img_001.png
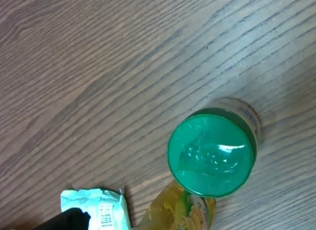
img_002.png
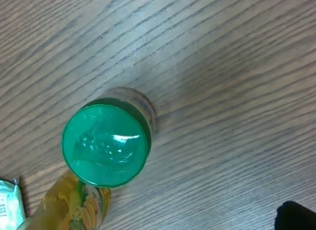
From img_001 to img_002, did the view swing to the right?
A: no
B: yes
B

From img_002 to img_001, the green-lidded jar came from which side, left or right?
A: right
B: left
B

